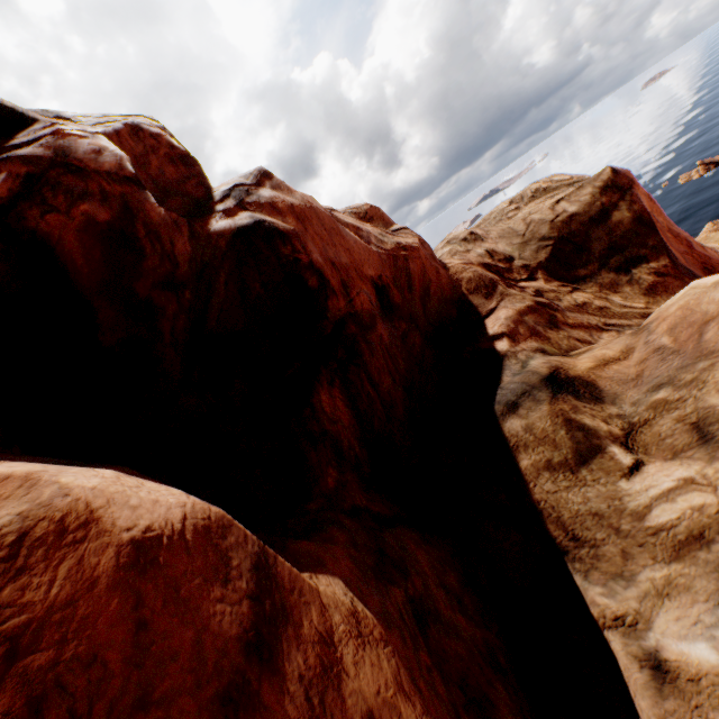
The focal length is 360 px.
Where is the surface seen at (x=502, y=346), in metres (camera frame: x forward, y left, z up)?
(8.03, -3.20, 0.29)

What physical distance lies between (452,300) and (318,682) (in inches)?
371

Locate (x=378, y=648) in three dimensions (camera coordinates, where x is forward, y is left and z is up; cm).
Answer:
(279, -14, -224)

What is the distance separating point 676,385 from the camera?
509 centimetres

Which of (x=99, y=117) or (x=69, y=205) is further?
(x=99, y=117)

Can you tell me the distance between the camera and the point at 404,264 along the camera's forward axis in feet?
30.5

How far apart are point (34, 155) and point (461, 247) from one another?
13.2 m

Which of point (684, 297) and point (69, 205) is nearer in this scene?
point (69, 205)

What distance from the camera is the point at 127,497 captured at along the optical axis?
2285 millimetres

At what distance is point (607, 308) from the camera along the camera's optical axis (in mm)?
9844

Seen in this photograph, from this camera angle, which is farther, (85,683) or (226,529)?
(226,529)

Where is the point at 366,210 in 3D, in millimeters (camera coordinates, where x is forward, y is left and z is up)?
(13789, -280, 5710)

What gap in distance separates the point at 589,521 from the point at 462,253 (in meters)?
10.5

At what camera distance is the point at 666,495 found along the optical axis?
419 centimetres

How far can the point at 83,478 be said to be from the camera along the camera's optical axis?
89.7 inches

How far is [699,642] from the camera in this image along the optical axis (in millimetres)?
3135

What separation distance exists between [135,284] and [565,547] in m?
6.69

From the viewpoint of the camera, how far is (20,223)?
3934mm

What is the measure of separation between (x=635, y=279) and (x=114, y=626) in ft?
42.5

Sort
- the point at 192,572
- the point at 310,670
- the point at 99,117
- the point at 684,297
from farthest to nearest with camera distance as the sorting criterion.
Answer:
the point at 99,117
the point at 684,297
the point at 310,670
the point at 192,572

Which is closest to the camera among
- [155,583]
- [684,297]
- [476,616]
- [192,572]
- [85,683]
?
[85,683]

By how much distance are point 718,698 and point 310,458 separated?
432cm

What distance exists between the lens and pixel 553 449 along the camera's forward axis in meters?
5.50
